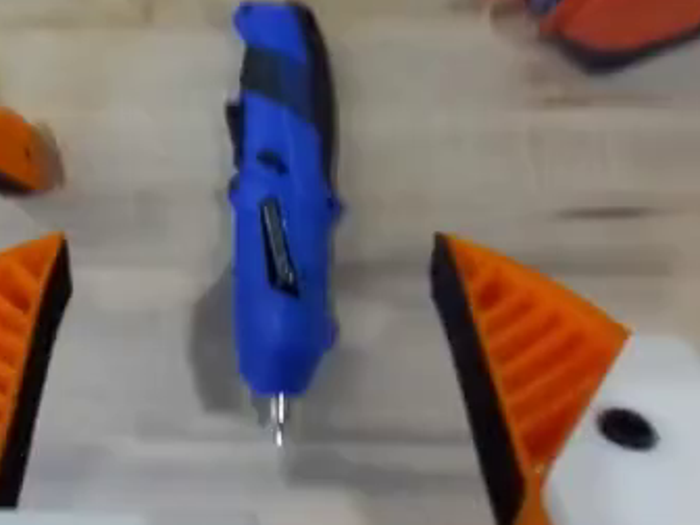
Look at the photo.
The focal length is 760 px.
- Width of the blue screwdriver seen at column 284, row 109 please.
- 0.050 meters
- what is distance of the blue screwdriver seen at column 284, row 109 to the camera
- 0.376 meters
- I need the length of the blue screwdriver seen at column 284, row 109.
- 0.198 meters
